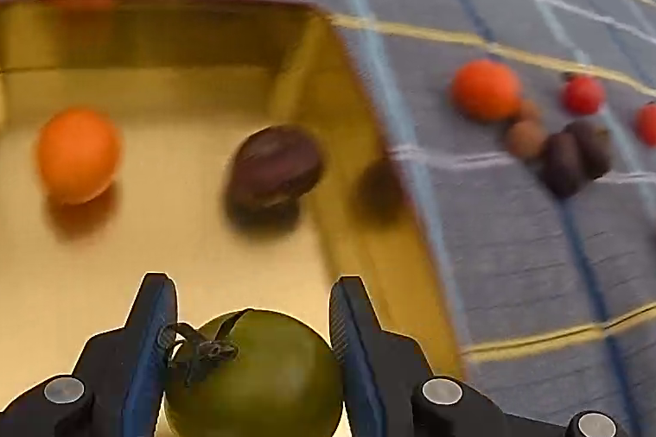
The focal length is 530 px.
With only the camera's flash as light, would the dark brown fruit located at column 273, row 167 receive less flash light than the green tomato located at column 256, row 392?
yes
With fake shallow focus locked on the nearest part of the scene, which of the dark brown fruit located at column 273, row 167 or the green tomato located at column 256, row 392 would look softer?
the dark brown fruit
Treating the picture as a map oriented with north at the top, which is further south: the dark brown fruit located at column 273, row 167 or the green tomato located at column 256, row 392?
the green tomato
